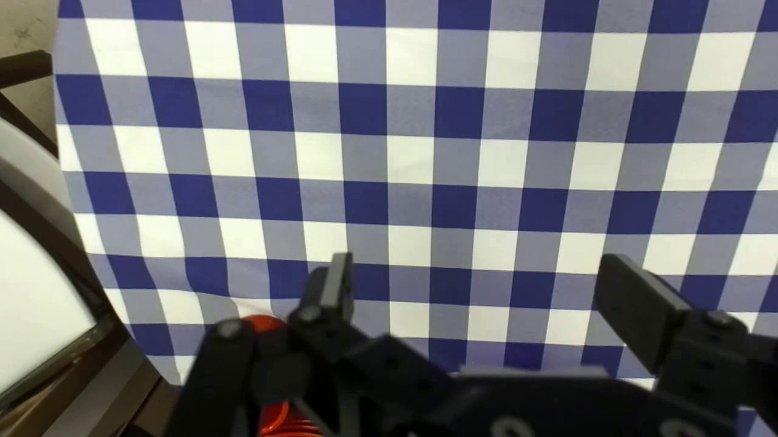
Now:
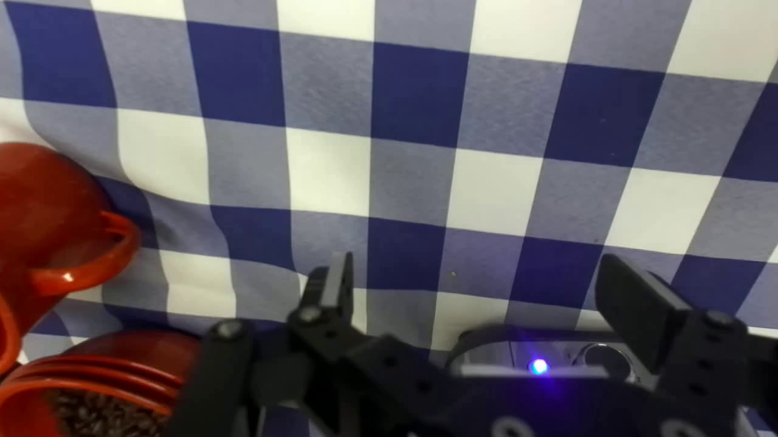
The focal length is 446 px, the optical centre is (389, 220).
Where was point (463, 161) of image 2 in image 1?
[475, 313]
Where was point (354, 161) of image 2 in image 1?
[425, 316]
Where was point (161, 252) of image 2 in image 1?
hidden
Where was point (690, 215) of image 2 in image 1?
[582, 329]
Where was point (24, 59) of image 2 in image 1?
[274, 283]
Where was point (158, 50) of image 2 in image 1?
hidden
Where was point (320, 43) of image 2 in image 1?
[410, 271]
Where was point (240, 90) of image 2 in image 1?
[373, 290]
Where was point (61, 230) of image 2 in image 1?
hidden
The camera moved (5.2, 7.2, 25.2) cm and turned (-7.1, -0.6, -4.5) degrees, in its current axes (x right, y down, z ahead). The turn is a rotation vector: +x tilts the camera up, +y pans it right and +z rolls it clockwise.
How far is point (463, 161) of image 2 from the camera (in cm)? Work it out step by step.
Match in image 1: (475, 313)
Lens distortion: small
Corrected for the turn = (475, 313) rotated by (7.1, 0.6, 4.5) degrees = (473, 263)
Parallax in y = 263 - 161 = 102 px
Pixels from centre = 263 - 220 = 43 px
Depth = (focal length * move down - pixels from centre * move ahead) / parallax = (446 * 7.2 - 43 * 25.2) / 102 = (3211.2 - 1083.6) / 102 = 2127.6 / 102 = 20.9 cm
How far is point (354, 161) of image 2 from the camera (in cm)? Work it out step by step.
Match in image 1: (425, 316)
Lens distortion: small
Corrected for the turn = (425, 316) rotated by (7.1, 0.6, 4.5) degrees = (424, 262)
Parallax in y = 262 - 161 = 101 px
Pixels from centre = 262 - 220 = 42 px
Depth = (focal length * move down - pixels from centre * move ahead) / parallax = (446 * 7.2 - 42 * 25.2) / 101 = (3211.2 - 1058.4) / 101 = 2152.8 / 101 = 21.3 cm
